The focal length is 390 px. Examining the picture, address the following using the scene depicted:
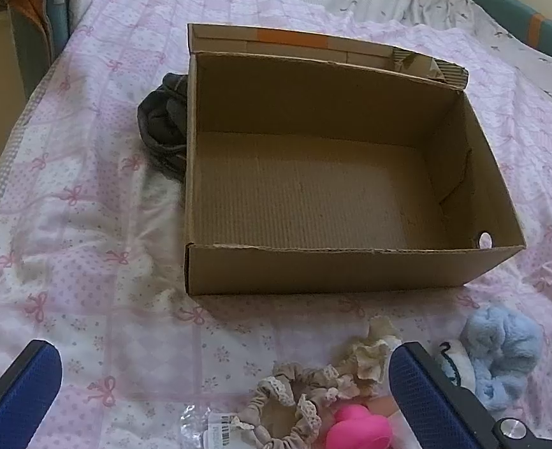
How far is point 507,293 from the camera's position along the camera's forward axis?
13.64 inches

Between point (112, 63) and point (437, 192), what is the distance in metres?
0.46

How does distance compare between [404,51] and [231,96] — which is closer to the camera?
[231,96]

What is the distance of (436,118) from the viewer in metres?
0.40

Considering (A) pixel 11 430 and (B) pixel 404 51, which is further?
(B) pixel 404 51

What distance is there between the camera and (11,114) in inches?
29.08

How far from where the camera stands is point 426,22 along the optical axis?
3.646 feet

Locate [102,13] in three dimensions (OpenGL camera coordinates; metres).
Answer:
(-0.274, 0.353, -0.534)

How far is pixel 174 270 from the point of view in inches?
12.42

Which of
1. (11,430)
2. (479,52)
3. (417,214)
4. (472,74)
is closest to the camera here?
(11,430)

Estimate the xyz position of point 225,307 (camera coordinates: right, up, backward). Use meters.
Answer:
(-0.038, -0.064, -0.295)

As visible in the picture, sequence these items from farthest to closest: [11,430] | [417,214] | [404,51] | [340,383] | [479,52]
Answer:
1. [479,52]
2. [404,51]
3. [417,214]
4. [340,383]
5. [11,430]

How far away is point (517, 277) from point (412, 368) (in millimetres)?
387

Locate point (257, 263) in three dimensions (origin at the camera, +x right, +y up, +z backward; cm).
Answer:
(-1.2, -2.5, -25.3)

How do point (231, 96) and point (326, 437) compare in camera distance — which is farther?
point (231, 96)

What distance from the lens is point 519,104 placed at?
2.336ft

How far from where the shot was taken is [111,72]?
1.580 feet

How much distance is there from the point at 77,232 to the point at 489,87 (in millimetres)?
843

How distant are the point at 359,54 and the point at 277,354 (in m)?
0.42

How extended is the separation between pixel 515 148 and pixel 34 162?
669mm

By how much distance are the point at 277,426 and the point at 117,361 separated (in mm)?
118

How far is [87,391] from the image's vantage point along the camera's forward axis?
225 mm

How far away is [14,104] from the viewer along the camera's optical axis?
0.72 metres
